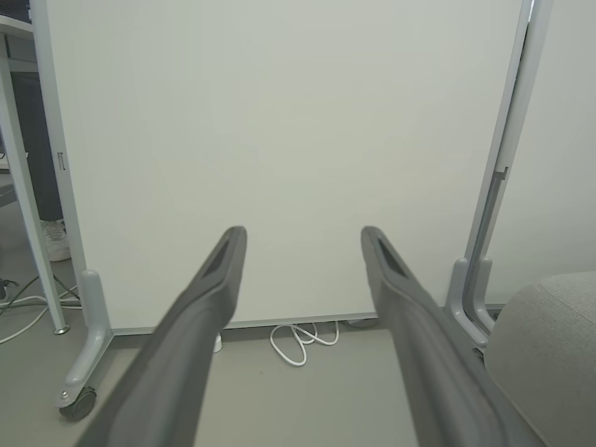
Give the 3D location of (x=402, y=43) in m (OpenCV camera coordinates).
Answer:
(0.222, -0.383, 0.617)

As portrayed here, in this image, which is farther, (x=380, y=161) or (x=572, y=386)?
(x=380, y=161)

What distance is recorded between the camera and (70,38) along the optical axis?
54.9 centimetres

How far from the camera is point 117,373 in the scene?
0.744 m

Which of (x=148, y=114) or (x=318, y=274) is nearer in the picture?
(x=148, y=114)

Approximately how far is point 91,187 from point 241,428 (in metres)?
0.588

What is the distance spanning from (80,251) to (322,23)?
71.7 cm

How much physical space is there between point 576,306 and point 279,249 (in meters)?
0.582

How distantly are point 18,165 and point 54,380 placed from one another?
519 mm

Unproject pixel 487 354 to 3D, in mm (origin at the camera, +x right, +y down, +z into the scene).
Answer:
(403, 279, 624)

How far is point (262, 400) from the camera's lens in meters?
0.686

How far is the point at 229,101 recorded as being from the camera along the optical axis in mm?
621

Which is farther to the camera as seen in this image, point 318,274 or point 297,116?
point 318,274

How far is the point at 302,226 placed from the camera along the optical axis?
737mm

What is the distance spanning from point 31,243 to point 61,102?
1.386 feet

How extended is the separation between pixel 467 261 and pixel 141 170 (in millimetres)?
860

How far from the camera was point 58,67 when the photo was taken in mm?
564

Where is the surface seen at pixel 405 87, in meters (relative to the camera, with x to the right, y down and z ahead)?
(0.239, -0.301, 0.651)

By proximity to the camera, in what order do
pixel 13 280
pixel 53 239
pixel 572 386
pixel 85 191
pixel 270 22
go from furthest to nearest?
pixel 53 239
pixel 13 280
pixel 85 191
pixel 270 22
pixel 572 386

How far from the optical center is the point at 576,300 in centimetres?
47.8

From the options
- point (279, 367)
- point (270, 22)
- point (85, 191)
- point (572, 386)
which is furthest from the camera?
point (279, 367)

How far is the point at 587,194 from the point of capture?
0.806 meters

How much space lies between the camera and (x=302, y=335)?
876mm
